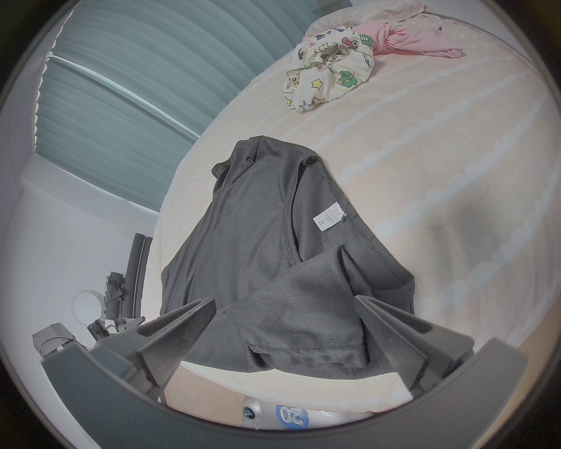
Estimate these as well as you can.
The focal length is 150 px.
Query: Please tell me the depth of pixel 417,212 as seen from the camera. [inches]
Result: 4
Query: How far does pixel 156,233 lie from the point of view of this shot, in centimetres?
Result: 85
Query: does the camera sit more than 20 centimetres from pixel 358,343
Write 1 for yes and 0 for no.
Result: 0
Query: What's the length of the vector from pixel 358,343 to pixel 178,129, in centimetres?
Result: 196
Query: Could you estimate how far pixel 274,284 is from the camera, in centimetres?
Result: 15
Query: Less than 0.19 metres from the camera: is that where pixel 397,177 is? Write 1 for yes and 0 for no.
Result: 1
